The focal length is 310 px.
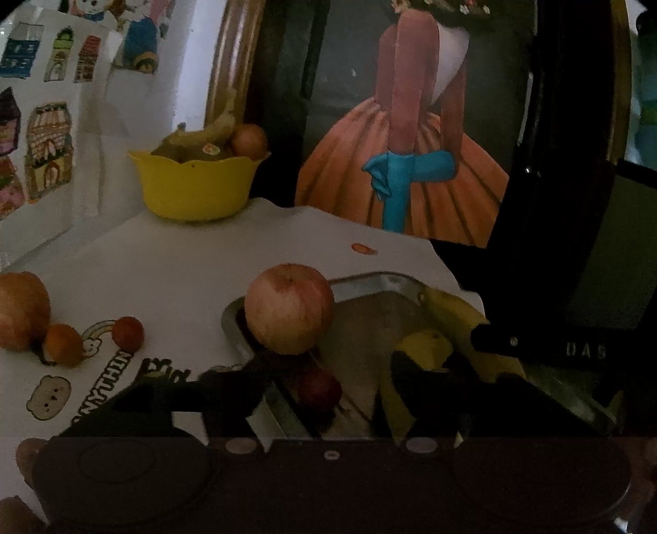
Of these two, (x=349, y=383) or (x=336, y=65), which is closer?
(x=349, y=383)

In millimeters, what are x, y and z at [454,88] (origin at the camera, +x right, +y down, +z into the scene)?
(325, -507, 641)

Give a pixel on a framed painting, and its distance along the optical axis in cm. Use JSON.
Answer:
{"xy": [411, 144], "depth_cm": 71.4}

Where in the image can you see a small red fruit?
(319, 388)

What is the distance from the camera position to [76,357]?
150 mm

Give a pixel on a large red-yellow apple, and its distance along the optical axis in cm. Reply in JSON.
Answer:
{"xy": [290, 308], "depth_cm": 18.5}

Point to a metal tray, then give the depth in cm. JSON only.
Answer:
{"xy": [370, 284], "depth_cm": 31.2}

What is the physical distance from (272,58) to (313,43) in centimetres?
10.6

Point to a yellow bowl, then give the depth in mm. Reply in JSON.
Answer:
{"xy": [195, 185], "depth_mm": 351}

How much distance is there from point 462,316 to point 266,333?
0.461ft

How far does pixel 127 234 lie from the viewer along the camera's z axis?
0.342 meters

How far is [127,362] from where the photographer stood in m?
0.171

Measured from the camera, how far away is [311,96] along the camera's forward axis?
648mm

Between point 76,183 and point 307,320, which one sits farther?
point 76,183

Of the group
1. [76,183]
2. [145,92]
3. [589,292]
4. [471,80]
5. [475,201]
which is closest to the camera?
[76,183]

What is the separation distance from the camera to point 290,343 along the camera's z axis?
0.621 feet

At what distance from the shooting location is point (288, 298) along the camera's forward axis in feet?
0.612

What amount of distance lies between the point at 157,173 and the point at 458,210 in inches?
29.68

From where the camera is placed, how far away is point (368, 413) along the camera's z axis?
6.91 inches

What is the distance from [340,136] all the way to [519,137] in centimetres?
53.2

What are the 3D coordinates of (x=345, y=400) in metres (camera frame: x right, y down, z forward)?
(0.009, 0.074, 0.183)

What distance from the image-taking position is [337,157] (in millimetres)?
726
